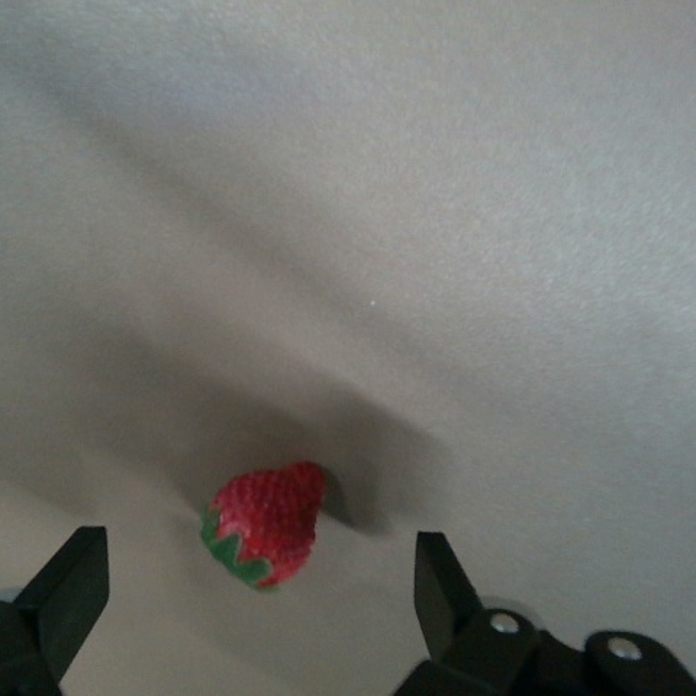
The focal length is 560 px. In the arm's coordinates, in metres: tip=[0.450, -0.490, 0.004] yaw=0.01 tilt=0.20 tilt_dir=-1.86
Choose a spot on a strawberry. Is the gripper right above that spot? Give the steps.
Strawberry: at (258, 521)
Going straight down, the gripper lands at: (262, 566)
Offset right in the picture ≈ 0.001 m
Offset up in the picture ≈ 0.022 m
Picture right, in the arm's axes = (cos(yaw), sin(yaw)) = (cos(0.01), sin(0.01)) = (1.000, 0.010)
Picture up, in the arm's axes = (-sin(yaw), cos(yaw)) = (-0.010, 1.000)
Move = offset right × picture right + offset up × picture up = 0.001 × (1.000, 0.010) + 0.022 × (-0.010, 1.000) = (0.001, 0.022) m
Target = tip + move = (0.450, -0.490) + (0.001, 0.022) = (0.451, -0.468) m
Length of the move = √(0.001² + 0.022²) = 0.022 m
Lined up (within 0.02 m)? 0.022 ≥ 0.02, so no
